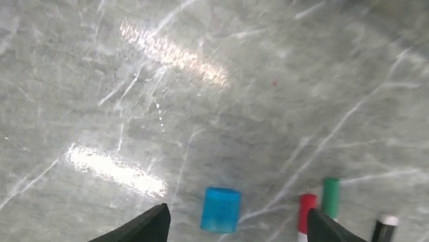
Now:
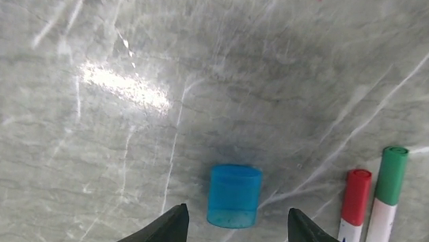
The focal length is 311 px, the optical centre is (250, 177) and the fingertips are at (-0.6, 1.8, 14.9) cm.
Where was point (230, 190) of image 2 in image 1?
[218, 203]
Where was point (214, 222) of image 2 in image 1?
[206, 228]
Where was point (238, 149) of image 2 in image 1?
[224, 177]
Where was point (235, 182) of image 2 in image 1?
[222, 197]
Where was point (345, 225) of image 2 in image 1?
[302, 237]
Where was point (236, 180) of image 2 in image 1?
[223, 196]
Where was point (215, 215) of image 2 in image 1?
[206, 222]
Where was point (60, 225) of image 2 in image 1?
[86, 234]
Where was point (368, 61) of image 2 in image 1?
[307, 121]
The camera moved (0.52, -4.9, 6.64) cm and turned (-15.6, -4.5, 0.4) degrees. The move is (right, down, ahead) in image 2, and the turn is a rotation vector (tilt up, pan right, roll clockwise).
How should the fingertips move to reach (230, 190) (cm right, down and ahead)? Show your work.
Match in image 1: (218, 203)
Lens distortion: small
Corrected for the turn = (218, 203) rotated by (15.6, 4.5, -0.4) degrees = (242, 118)
Disparity in y = 118 - 190 = -72 px
Pixels from centre = 118 - 177 = -59 px
Depth = (focal length * move down - pixels from centre * move ahead) / disparity = (311 * (-4.9) - (-59) * 6.64) / (-72) = (-1523.9 - (-391.76)) / (-72) = -1132.14 / (-72) = 15.7 cm
Right of the camera = (x - centre x) * depth / focal length = (230 - 250) * 15.7 / 311 = -1.0 cm
Down from the camera = (y - centre y) * depth / focal length = (190 - 177) * 15.7 / 311 = 0.7 cm
From the fingertips = (right, down, depth) - fingertips = (-1.0, 0.7, 15.7) - (-0.6, 1.8, 14.9) = (-0.4, -1.1, 0.8) cm
Between the fingers? maybe
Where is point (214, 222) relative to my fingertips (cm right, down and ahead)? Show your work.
Match in image 1: (206, 228)
Lens distortion: small
Corrected for the turn = (206, 228) rotated by (15.6, 4.5, -0.4) degrees = (231, 143)
Disparity in y = 143 - 222 = -79 px
Pixels from centre = 143 - 177 = -34 px
Depth = (focal length * move down - pixels from centre * move ahead) / disparity = (311 * (-4.9) - (-34) * 6.64) / (-79) = (-1523.9 - (-225.76)) / (-79) = -1298.14 / (-79) = 16.4 cm
Right of the camera = (x - centre x) * depth / focal length = (214 - 250) * 16.4 / 311 = -1.9 cm
Down from the camera = (y - centre y) * depth / focal length = (222 - 177) * 16.4 / 311 = 2.4 cm
From the fingertips = (right, down, depth) - fingertips = (-1.9, 2.4, 16.4) - (-0.6, 1.8, 14.9) = (-1.3, 0.6, 1.5) cm
Between the fingers? maybe
